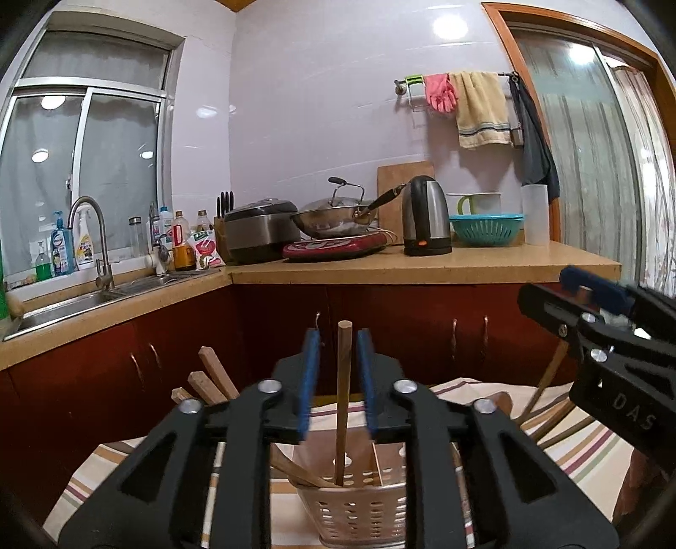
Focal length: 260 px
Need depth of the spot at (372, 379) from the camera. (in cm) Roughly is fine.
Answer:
Looks like 9 cm.
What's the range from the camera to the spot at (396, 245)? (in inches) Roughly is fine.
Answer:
Looks like 41 in.
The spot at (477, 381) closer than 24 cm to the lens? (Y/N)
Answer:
N.
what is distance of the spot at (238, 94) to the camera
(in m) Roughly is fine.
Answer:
The depth is 1.36 m.
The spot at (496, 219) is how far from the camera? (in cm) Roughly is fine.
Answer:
The spot at (496, 219) sits about 69 cm away.
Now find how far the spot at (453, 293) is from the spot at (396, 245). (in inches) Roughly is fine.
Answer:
Around 20 in.
